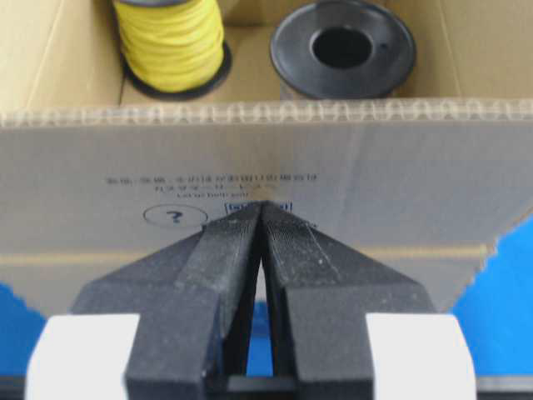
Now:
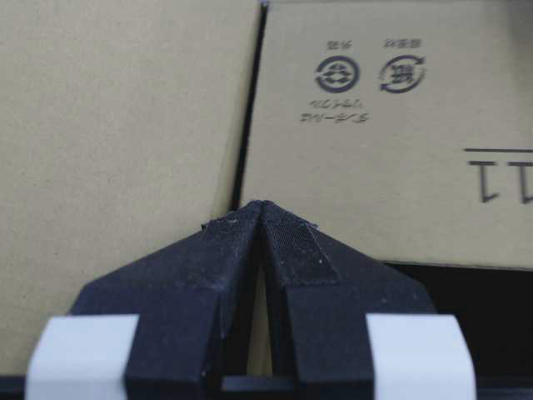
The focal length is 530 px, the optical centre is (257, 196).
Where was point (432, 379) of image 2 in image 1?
moved
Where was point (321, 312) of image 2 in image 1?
on the gripper
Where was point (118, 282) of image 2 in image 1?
on the gripper
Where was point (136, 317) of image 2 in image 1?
on the gripper
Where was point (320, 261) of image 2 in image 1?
on the gripper
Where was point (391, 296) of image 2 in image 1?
on the gripper
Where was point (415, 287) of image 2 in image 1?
on the gripper
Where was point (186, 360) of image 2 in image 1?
on the gripper
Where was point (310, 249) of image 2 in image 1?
on the gripper
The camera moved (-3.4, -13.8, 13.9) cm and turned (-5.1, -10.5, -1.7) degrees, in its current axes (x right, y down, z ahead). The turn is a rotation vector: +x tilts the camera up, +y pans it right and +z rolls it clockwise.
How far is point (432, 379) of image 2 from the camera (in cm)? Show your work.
Same point in image 1: it moved, so can't triangulate
Depth ≈ 6.3 cm
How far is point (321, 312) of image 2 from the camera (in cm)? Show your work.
Same point in image 1: it moves with the camera, so can't triangulate
Depth ≈ 7.2 cm
